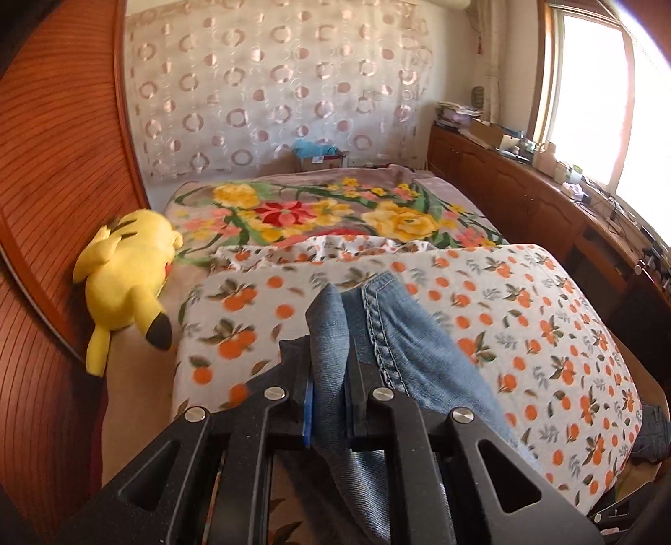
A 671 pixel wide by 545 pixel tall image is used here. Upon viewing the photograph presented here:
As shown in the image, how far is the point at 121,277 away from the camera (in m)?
0.395

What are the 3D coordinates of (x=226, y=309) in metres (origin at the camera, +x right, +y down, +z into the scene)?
(-0.115, 0.031, 0.276)

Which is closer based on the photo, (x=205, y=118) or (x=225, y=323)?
(x=225, y=323)

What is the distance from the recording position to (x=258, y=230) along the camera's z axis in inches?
32.14

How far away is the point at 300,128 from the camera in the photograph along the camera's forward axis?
1.582 meters

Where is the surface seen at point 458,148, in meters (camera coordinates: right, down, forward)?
(0.938, -0.969, 1.539)

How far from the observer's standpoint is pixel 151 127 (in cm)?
121.3

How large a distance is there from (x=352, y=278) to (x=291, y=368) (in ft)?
0.751

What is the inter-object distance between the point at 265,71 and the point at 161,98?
71.6 centimetres

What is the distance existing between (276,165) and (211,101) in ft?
2.231

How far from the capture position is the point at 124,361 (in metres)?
0.394

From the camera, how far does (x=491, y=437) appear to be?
0.052 m

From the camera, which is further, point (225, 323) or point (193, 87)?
point (193, 87)

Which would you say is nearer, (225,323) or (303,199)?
(225,323)

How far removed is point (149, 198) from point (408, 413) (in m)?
2.131

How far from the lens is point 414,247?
2.249 feet

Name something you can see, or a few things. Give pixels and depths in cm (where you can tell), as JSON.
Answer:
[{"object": "wooden cabinet", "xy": [524, 184], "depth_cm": 111.2}, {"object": "yellow plush toy", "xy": [125, 276], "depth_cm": 40.1}, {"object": "orange-print bedspread", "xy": [524, 318], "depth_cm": 27.8}, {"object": "pants", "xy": [419, 348]}, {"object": "wooden headboard", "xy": [50, 188]}, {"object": "floral blanket", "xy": [327, 214], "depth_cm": 92.2}]

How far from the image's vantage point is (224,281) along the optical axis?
12.02 inches
